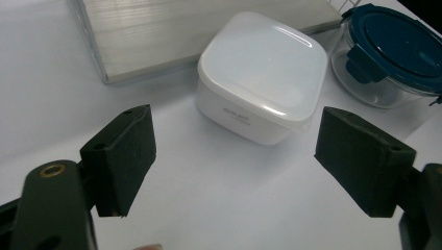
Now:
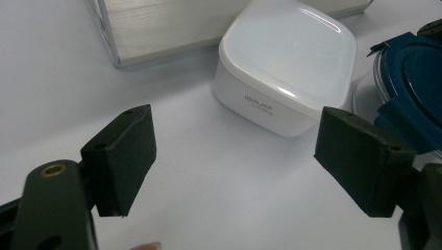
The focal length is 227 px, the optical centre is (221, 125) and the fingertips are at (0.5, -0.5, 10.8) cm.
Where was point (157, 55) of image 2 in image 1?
[143, 72]
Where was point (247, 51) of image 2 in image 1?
[224, 67]
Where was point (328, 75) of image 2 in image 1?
[300, 87]
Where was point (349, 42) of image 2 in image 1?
[320, 56]
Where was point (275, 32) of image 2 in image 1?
[251, 49]
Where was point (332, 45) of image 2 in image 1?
[303, 59]
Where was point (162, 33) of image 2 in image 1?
[147, 51]
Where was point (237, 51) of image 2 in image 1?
[214, 68]
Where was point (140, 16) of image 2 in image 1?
[127, 35]
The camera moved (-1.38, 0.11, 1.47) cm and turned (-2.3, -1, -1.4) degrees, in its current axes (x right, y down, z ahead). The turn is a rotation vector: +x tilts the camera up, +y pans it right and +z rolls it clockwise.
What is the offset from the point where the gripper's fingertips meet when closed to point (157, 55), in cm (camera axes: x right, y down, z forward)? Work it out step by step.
In image 1: (143, 72)
Lens distortion: small
Corrected for the turn = (143, 72) rotated by (2.3, 1, 1.4) degrees = (148, 61)
Shift in x = 148 − 157 = -9 px, too small to triangulate
Depth by eye ≈ 22.8 cm
Right of the camera = (x − centre x) × depth / focal length = (157 − 221) × 22.8 / 227 = -6.4 cm
Down from the camera = (y − centre y) × depth / focal length = (55 − 125) × 22.8 / 227 = -7.0 cm
Offset = (right, down, depth) − fingertips = (-6.4, -7.0, 22.8) − (0.5, -0.5, 10.8) = (-6.9, -6.5, 12.0) cm
Would closing now pinch that exact spot? no
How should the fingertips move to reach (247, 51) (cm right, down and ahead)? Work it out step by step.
In image 1: (224, 67)
Lens distortion: small
Corrected for the turn = (224, 67) rotated by (2.3, 1, 1.4) degrees = (230, 57)
Shift in x = 230 − 247 = -17 px
Pixels from centre = 230 − 221 = 9 px
Depth = (focal length × move right − pixels from centre × move ahead) / shift = (227 × (-1.38) − 9 × 1.47) / (-17) = (-313.26 − 13.23) / (-17) = -326.49 / (-17) = 19.2 cm
Right of the camera = (x − centre x) × depth / focal length = (247 − 221) × 19.2 / 227 = 2.2 cm
Down from the camera = (y − centre y) × depth / focal length = (51 − 125) × 19.2 / 227 = -6.3 cm
Offset = (right, down, depth) − fingertips = (2.2, -6.3, 19.2) − (0.5, -0.5, 10.8) = (1.7, -5.8, 8.4) cm
Would closing now pinch that exact spot? no
